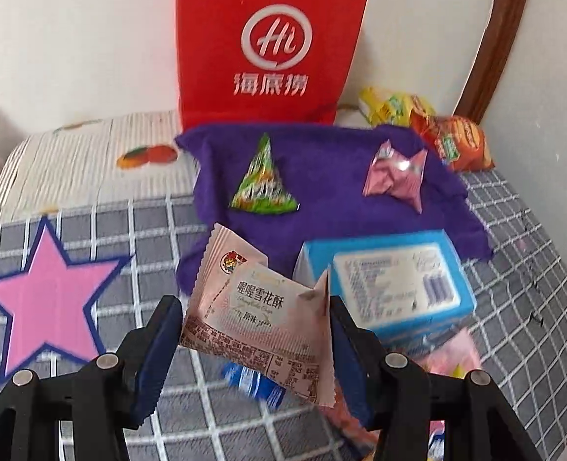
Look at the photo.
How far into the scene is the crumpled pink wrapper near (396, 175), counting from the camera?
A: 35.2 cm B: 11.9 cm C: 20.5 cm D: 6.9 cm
A: 35.2 cm
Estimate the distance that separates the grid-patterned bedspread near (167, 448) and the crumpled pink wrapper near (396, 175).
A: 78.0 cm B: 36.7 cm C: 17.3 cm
B: 36.7 cm
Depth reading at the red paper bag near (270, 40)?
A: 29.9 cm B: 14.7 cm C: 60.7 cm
A: 29.9 cm
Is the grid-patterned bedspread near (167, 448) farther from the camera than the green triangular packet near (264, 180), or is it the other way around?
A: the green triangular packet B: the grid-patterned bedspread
A: the green triangular packet
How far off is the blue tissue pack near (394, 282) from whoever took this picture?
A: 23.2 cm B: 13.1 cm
A: 23.2 cm
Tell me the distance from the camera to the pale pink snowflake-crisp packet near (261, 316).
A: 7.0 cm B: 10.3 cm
B: 10.3 cm
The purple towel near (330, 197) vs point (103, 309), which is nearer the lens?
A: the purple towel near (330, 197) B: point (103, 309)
B: point (103, 309)
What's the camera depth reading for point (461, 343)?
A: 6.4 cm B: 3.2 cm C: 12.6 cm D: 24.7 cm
D: 24.7 cm
